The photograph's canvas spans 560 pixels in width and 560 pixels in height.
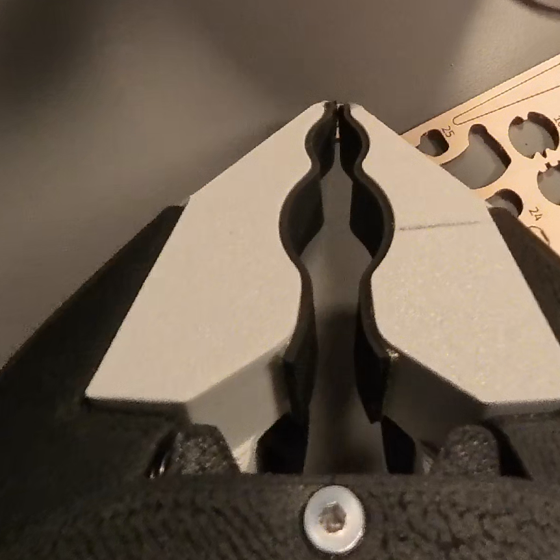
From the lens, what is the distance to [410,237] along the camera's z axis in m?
0.088

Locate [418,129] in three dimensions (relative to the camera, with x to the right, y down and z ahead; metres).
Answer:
(0.042, -0.046, 0.148)

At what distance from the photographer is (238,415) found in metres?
0.075

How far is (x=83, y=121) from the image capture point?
0.159 metres

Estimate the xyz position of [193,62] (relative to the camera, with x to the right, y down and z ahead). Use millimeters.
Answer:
(-27, -70, 159)

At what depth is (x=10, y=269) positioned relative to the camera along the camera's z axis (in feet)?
0.514

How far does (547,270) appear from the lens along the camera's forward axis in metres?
0.080

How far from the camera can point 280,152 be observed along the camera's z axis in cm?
10.8

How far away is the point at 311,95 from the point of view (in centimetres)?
15.4

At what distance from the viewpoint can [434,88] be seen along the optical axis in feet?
0.496

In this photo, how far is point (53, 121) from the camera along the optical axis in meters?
0.160

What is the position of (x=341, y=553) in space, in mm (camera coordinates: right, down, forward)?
(6, 24, 55)
